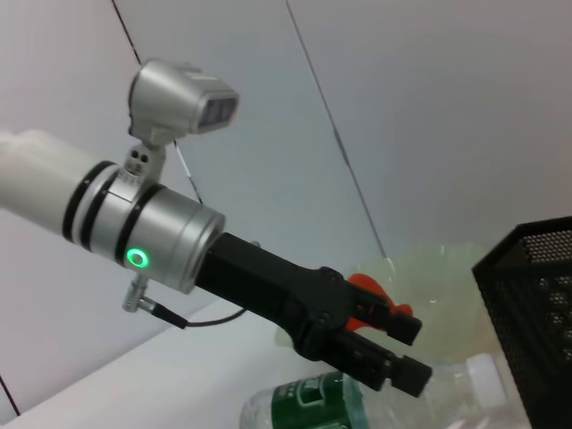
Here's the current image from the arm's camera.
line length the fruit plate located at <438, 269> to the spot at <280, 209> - 0.310m
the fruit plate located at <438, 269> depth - 0.567m
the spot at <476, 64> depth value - 0.507m
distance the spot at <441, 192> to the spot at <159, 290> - 0.549m
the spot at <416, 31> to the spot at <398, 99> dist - 0.074m
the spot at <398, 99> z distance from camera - 0.585m
